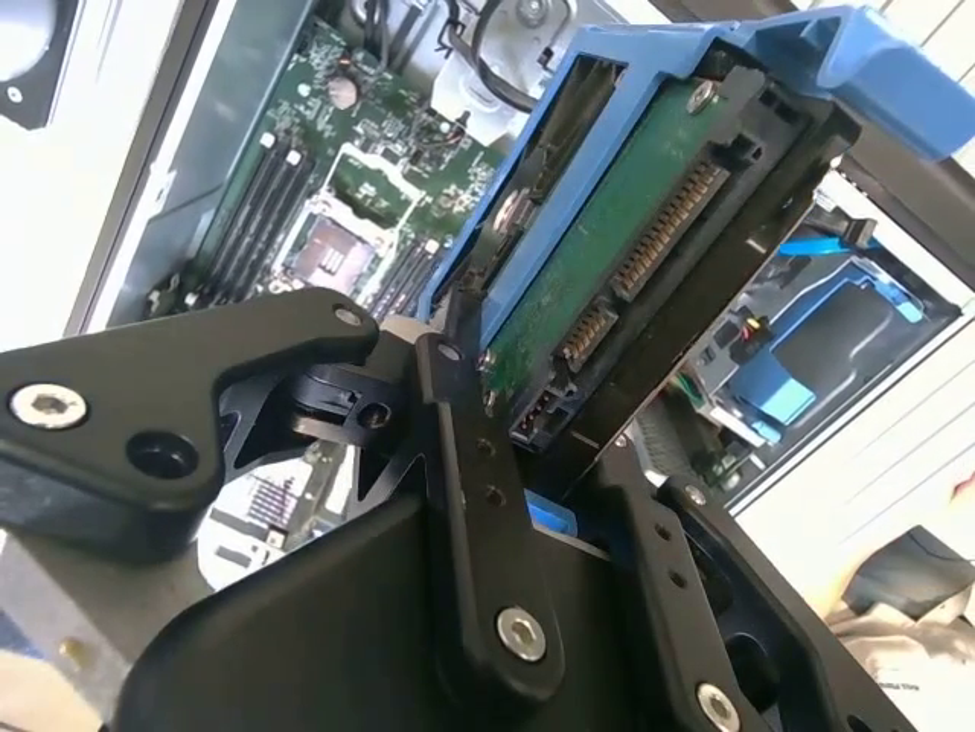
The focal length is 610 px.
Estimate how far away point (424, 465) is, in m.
0.093
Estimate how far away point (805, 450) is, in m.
0.380
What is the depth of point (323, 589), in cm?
6.8
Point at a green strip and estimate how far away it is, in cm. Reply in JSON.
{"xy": [664, 141], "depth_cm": 10.5}
